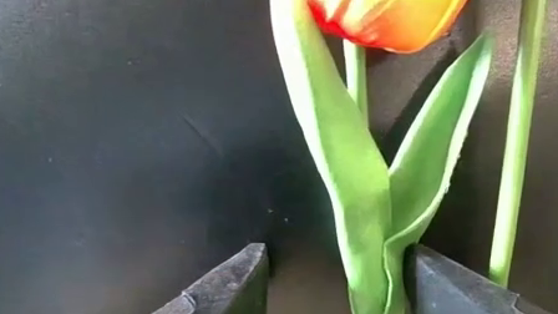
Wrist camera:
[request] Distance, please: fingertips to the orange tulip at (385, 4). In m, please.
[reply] 0.065
